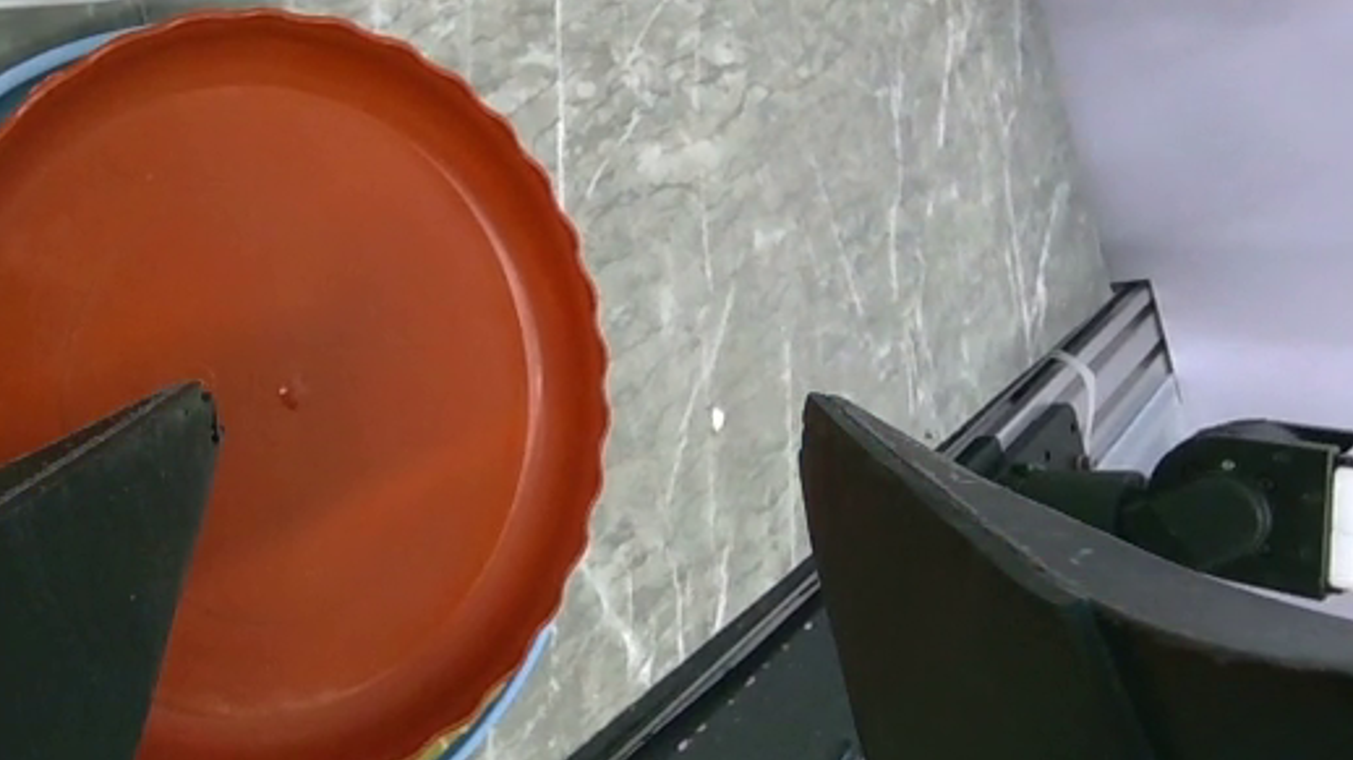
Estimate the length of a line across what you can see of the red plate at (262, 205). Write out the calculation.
True size ≈ 17.1 cm
Opposite edges: (31, 98), (508, 677)
Size in the image = √((508 − 31)² + (677 − 98)²) = 750 px
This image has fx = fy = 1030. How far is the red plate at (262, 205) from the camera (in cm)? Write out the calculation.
Distance = focal length × true size / size in the image = 1030 × 17.1 / 750 = 23.5 cm
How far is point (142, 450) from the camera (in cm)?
12.4
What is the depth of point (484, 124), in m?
0.270
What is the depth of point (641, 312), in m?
0.371
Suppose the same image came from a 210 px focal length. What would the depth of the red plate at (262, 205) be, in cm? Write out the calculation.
Distance = focal length × true size / size in the image = 210 × 17.1 / 750 = 4.8 cm
